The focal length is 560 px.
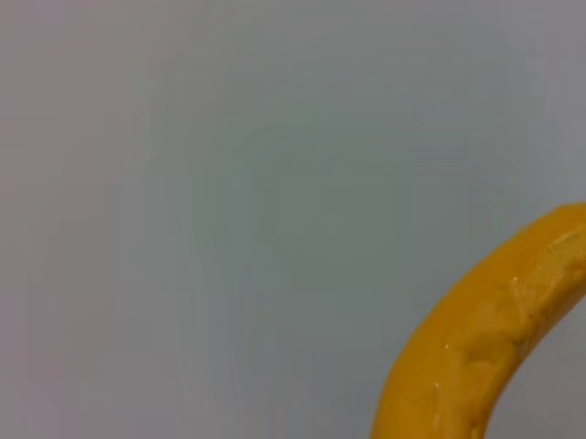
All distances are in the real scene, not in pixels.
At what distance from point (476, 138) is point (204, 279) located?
0.672 ft

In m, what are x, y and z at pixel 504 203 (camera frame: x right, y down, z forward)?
(0.152, -0.013, 0.392)

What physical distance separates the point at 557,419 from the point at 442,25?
0.286 metres

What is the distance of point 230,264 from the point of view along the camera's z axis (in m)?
0.341

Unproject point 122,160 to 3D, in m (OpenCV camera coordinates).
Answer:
(-0.092, -0.035, 0.315)

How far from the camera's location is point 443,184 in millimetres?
379

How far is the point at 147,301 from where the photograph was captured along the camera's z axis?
12.81 inches

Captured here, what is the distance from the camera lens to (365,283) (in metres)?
0.367

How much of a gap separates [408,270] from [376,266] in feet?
0.090

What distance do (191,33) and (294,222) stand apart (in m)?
0.126

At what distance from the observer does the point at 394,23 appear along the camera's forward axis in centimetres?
35.2

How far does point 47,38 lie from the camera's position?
11.49 inches

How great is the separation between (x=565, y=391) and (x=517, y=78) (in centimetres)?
22.3

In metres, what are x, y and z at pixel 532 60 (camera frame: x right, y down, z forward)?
(0.167, -0.110, 0.384)

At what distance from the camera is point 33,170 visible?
1.003ft

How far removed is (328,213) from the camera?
358 millimetres

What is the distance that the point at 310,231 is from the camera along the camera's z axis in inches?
14.04

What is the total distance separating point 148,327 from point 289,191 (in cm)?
11.7
